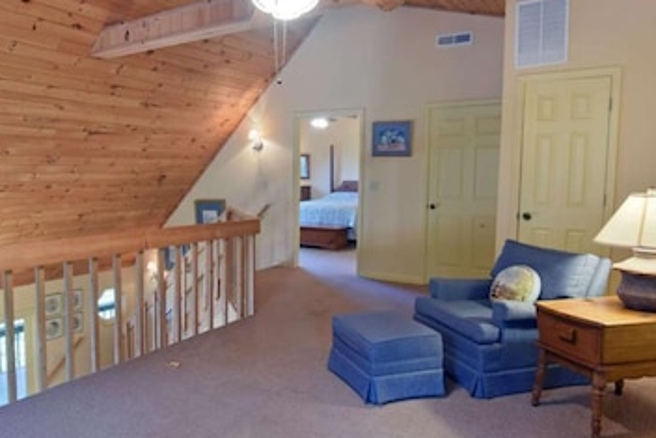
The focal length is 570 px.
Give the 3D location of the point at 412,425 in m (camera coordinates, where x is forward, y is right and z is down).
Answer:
(2.94, 0.41, 1.03)

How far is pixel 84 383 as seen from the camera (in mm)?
3269

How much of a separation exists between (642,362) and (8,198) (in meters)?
5.13

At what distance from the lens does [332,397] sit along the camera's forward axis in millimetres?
3230

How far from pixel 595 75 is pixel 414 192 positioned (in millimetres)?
2321

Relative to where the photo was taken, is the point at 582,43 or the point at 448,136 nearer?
the point at 582,43

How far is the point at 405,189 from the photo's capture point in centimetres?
660

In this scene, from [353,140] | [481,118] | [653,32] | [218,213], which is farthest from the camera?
[353,140]

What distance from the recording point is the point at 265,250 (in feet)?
24.3

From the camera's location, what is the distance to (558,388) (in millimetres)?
3487

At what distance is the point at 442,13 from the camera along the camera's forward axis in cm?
619

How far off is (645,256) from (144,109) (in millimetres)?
4363

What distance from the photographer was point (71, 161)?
17.6ft

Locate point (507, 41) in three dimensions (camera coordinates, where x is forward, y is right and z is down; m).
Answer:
(5.03, 1.49, -1.50)

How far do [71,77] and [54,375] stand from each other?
3.47 metres

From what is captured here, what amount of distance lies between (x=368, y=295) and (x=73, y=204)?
3.29m

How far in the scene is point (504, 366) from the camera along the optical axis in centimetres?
334

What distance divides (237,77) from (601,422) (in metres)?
4.79

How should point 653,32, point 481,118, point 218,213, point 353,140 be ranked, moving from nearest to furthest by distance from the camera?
point 653,32, point 481,118, point 218,213, point 353,140

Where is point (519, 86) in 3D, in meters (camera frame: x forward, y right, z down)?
(5.01, 1.57, -1.11)

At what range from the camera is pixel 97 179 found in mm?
5943

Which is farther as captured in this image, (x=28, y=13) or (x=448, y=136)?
(x=448, y=136)

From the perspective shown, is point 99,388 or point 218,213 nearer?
point 99,388
